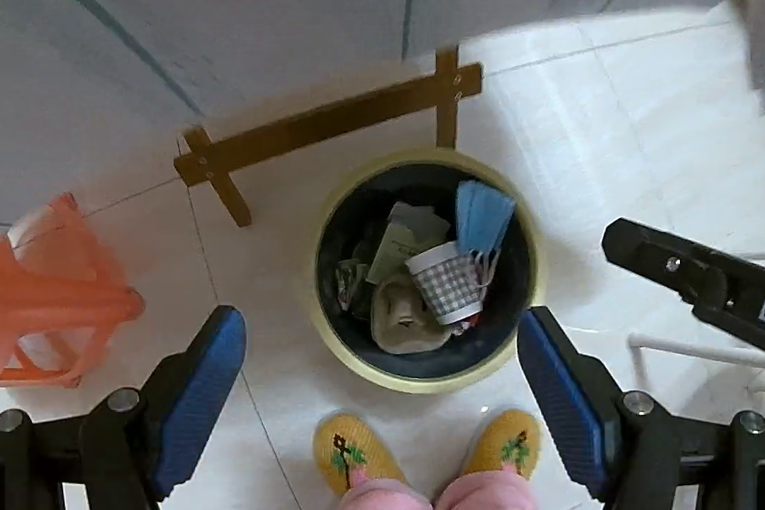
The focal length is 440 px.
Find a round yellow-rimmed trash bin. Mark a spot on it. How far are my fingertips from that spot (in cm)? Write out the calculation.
Where the fingertips would meet: at (375, 314), depth ≈ 13.1 cm
Round yellow-rimmed trash bin: at (419, 176), depth ≈ 47.2 cm
Ahead = object depth - fingertip depth = 47.2 - 13.1 = 34.1 cm
Right of the fingertips ≈ 4.6 cm
Down from the fingertips ≈ -6.0 cm
Total distance = √(ahead² + right² + down²) = √(34.1² + 4.6² + (-6.0)²) = 34.9 cm
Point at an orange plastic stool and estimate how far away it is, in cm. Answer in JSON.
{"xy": [57, 301], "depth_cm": 43.4}
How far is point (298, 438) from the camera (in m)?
0.587
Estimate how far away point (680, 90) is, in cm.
72.6
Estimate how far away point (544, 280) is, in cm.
40.1
